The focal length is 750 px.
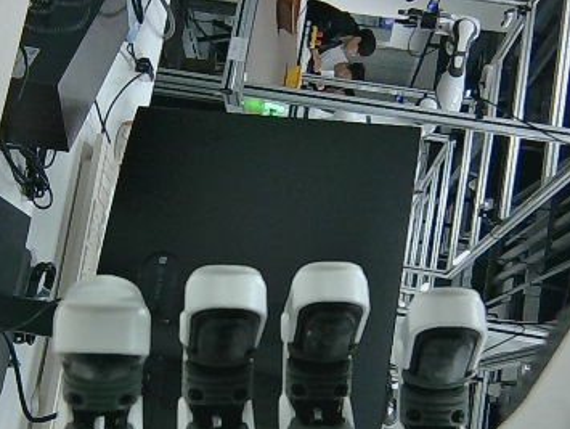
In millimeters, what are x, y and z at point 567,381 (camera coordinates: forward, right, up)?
(107, 40, -24)

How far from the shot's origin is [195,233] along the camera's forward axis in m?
0.760

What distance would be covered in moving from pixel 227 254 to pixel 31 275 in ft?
0.792

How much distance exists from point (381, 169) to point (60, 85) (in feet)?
1.044

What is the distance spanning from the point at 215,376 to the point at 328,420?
0.111 ft

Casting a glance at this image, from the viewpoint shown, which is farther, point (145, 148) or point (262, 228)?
point (145, 148)

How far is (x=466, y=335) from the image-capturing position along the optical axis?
0.194 meters

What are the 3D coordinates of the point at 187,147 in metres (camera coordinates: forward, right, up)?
(0.797, -0.104, 0.071)

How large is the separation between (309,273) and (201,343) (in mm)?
33

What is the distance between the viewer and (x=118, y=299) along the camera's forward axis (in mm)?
181

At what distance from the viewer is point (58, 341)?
180 mm

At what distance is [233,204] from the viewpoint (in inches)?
30.12

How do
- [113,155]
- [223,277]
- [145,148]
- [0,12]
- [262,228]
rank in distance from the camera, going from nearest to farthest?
[223,277] < [0,12] < [262,228] < [145,148] < [113,155]

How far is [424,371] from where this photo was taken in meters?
0.198

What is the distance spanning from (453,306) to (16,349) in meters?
0.733

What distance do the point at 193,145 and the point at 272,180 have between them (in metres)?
0.096

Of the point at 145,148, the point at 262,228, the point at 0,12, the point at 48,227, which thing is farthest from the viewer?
the point at 48,227

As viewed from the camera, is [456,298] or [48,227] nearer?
[456,298]

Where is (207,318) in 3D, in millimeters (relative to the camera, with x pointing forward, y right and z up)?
(183, -19, -26)

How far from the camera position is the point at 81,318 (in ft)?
0.581

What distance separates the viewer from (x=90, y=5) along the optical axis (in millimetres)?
744

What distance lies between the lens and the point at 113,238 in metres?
0.771

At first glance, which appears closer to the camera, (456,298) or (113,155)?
(456,298)
